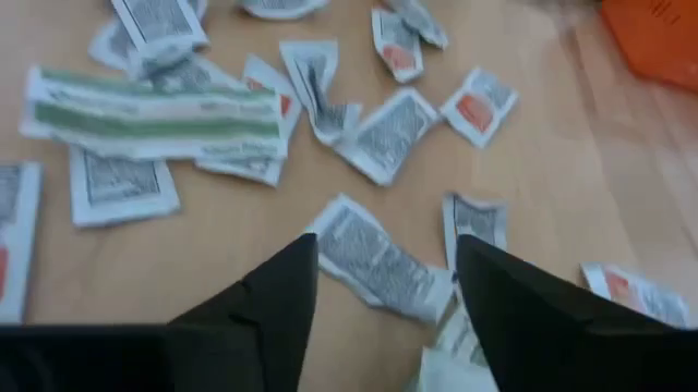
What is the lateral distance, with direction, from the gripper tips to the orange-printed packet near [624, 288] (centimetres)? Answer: Right: 12.9 centimetres
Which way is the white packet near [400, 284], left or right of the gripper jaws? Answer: Right
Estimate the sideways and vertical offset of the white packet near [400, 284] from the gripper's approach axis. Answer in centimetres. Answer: Right: 1.0 centimetres and down: 2.7 centimetres
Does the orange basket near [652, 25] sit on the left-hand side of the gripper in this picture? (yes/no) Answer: No
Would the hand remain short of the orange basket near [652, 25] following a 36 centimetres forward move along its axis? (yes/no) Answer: No
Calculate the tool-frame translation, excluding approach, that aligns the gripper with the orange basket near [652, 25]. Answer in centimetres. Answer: Right: 21.7 centimetres and up: 8.3 centimetres
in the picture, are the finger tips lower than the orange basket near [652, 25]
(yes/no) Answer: Yes
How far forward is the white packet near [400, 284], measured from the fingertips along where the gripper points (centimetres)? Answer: Approx. 2.6 centimetres
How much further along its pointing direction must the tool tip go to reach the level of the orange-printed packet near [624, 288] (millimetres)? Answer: Approx. 56 millimetres
